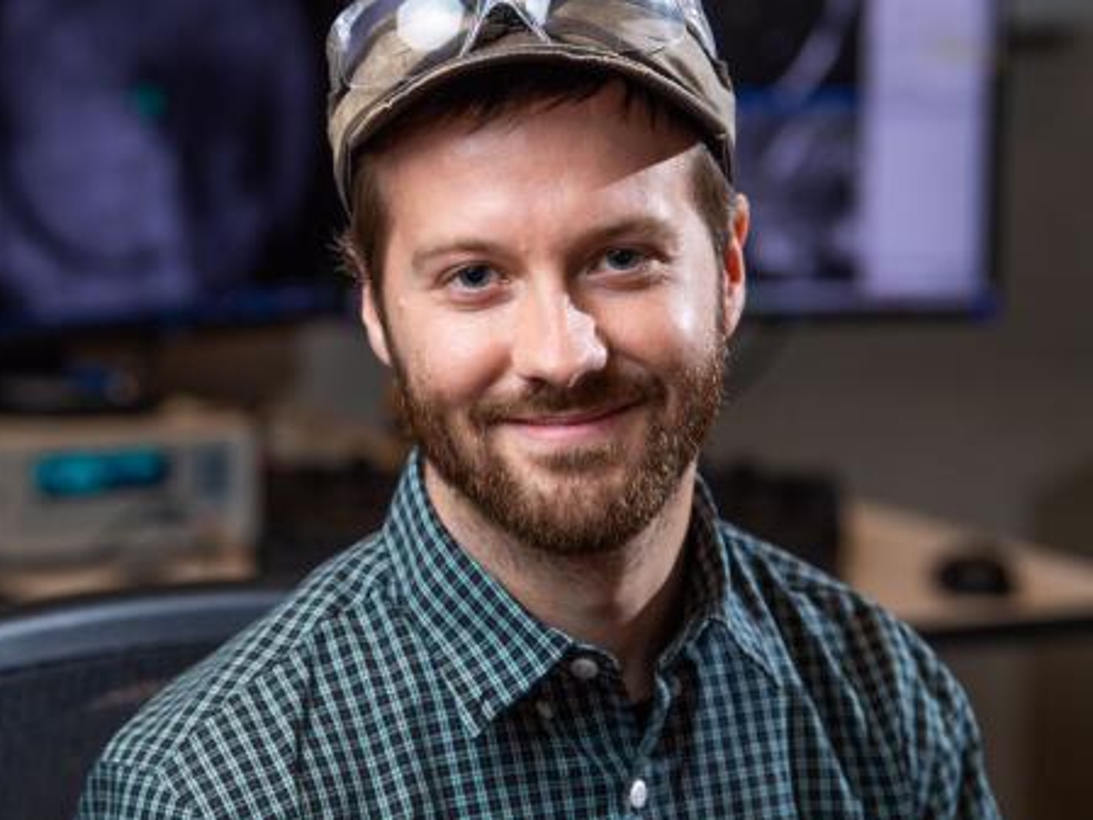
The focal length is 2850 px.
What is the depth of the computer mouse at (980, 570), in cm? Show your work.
Edges: (933, 573), (1013, 573)
True size ≈ 7.1 cm
Size in the image = 1013 - 933 = 80 px
Distance from the camera = focal length * true size / size in the image = 2850 * 7.1 / 80 = 252.9 cm
